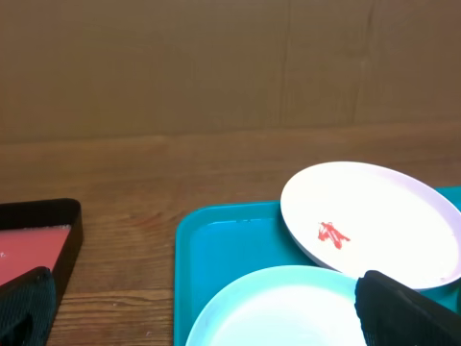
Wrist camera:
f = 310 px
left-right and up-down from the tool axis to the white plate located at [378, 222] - Right: 19.3 cm and down: 13.0 cm
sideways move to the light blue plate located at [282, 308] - Right: 6.6 cm
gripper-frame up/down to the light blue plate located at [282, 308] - Down: 14.9 cm
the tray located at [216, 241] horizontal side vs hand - Right
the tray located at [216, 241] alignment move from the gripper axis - Right: 1.1 cm and down: 14.7 cm
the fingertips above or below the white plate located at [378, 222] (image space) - Below
